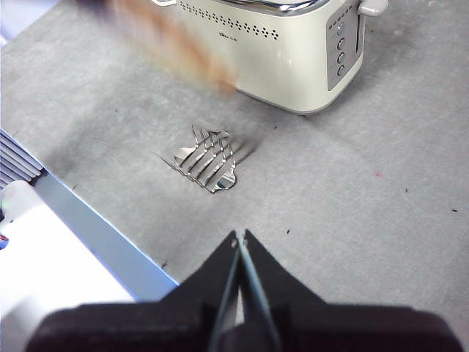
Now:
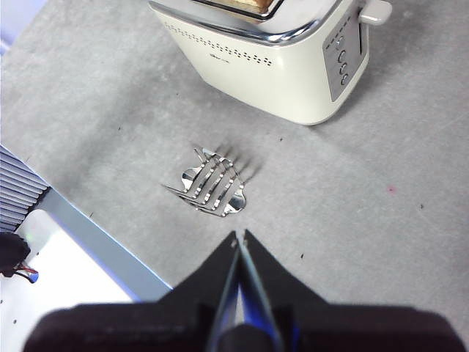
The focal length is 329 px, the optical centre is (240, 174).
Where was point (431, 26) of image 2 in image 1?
[418, 42]
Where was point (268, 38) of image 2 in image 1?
[278, 7]
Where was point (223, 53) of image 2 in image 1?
[232, 29]
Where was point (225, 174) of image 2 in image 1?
[218, 154]
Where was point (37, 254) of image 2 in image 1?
[11, 221]
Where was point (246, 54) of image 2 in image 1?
[255, 27]
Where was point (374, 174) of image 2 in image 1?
[362, 161]
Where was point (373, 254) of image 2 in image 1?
[358, 231]
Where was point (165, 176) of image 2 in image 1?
[157, 154]
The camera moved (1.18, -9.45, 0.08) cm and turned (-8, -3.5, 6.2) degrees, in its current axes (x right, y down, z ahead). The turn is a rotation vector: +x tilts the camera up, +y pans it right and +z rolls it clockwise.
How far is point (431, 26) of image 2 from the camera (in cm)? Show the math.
Match in image 1: (418, 42)
Lens distortion: small
With the camera's turn undone = (418, 42) rotated by (8, 3.5, -6.2) degrees = (440, -43)
Disparity in y = -43 - 26 = -69 px
Pixels from centre = -43 - 174 = -217 px
Depth = (focal length * move down - pixels from centre * move ahead) / disparity = (329 * (-9.45) - (-217) * 0.08) / (-69) = (-3109.05 - (-17.36)) / (-69) = -3091.69 / (-69) = 44.8 cm
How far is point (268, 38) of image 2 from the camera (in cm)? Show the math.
Match in image 1: (278, 7)
Lens distortion: small
With the camera's turn undone = (278, 7) rotated by (8, 3.5, -6.2) degrees = (280, -62)
Disparity in y = -62 - 38 = -100 px
Pixels from centre = -62 - 174 = -236 px
Depth = (focal length * move down - pixels from centre * move ahead) / disparity = (329 * (-9.45) - (-236) * 0.08) / (-100) = (-3109.05 - (-18.88)) / (-100) = -3090.17 / (-100) = 30.9 cm
